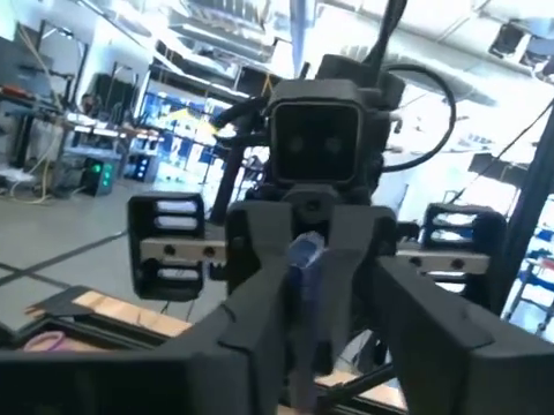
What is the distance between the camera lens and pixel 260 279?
88 mm

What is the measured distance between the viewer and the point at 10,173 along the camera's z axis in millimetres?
4164

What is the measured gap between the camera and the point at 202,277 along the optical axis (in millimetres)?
206

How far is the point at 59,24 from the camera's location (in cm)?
464.3

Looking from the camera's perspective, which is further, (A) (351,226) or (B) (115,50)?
(B) (115,50)

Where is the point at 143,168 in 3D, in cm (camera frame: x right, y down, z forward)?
(-195.3, -56.8, 562.8)

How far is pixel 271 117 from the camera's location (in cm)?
18.9

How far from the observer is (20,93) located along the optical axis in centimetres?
409.6

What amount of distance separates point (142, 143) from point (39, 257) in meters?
3.038

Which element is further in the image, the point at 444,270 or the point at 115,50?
the point at 115,50

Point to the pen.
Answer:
[302, 259]

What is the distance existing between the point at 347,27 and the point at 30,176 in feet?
12.551

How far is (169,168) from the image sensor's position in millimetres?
5588

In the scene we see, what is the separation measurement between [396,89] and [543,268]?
17.727 feet

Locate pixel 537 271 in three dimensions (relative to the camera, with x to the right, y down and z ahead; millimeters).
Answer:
(3299, 812, 4495)

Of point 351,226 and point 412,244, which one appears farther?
point 412,244

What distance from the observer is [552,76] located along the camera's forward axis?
3.331 m

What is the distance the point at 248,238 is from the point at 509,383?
12.9 centimetres
